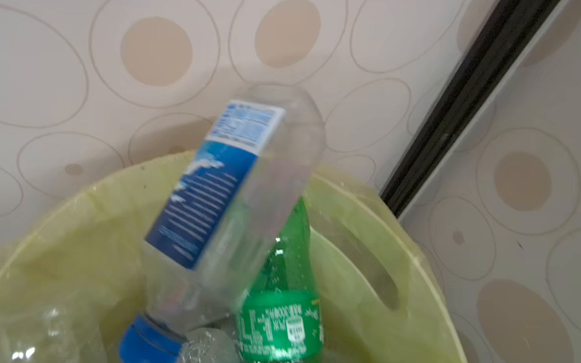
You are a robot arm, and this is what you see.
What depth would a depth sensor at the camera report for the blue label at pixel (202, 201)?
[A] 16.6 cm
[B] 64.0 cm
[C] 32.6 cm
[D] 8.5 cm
[A]
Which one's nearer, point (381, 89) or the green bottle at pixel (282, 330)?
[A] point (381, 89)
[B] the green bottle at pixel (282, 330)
[B]
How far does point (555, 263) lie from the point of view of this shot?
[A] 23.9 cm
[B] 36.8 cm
[B]
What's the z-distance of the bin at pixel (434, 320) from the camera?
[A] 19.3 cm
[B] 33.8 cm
[A]
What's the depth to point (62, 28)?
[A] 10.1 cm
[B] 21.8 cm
[B]
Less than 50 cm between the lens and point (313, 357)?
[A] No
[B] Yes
[B]
